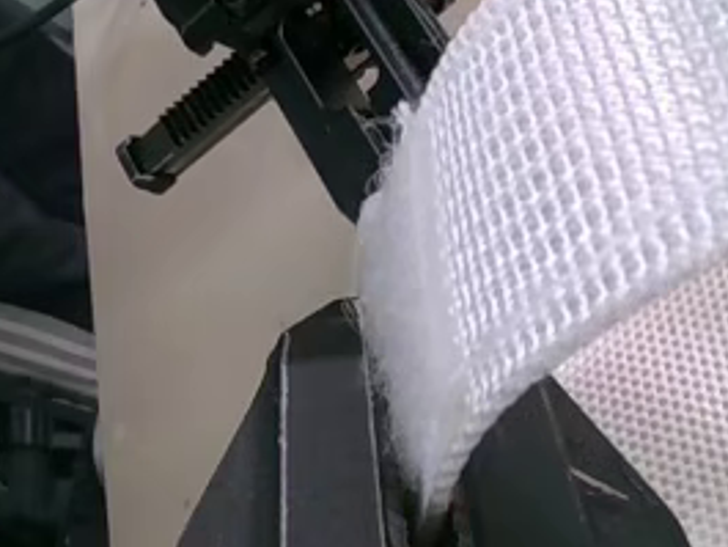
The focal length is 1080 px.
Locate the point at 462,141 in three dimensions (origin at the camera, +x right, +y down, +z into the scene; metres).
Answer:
(0.006, -0.009, 0.070)

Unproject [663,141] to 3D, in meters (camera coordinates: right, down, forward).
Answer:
(0.017, -0.008, 0.062)

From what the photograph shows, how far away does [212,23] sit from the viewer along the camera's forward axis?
0.583 feet

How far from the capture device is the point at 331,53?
0.18m

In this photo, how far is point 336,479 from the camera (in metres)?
0.07

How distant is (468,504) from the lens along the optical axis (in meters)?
0.07

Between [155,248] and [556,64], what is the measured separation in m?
0.25

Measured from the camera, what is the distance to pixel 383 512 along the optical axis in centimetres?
6.5

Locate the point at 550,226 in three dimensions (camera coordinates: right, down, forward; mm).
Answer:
(11, -3, 64)

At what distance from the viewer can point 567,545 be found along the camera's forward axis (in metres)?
0.06

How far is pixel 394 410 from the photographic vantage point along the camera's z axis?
72 millimetres

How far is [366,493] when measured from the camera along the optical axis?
0.07 m

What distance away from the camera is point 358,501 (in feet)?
0.21

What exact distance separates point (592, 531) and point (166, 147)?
6.09 inches
